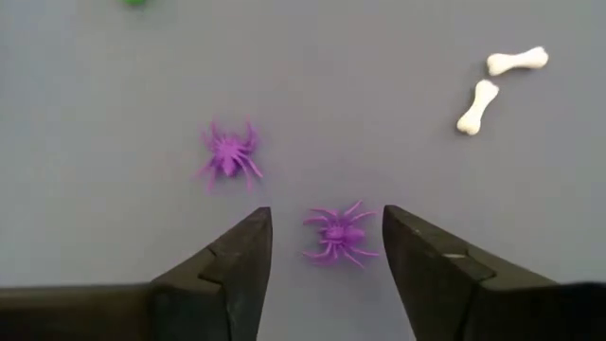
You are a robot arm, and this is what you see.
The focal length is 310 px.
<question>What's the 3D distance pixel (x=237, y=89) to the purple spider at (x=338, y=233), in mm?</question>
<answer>77 mm</answer>
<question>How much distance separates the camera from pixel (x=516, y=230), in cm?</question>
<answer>12.8 cm</answer>
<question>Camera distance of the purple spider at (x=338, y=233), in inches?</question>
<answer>5.0 in</answer>
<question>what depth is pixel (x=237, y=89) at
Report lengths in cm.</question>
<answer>13.7 cm</answer>
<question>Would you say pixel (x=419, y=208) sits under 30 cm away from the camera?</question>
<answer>yes</answer>
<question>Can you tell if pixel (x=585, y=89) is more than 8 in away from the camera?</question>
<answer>no</answer>
